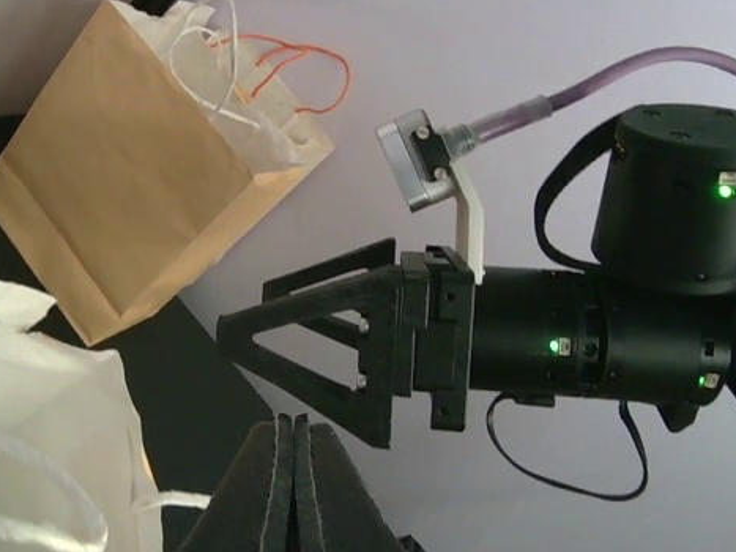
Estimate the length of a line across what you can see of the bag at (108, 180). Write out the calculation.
Actual span ≈ 34.0 cm
Edges: (25, 260), (249, 47)
Apparent span = √((249 − 25)² + (260 − 47)²) = 309 px
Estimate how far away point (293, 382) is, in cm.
24.2
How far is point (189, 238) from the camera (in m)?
0.551
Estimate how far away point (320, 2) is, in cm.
69.2
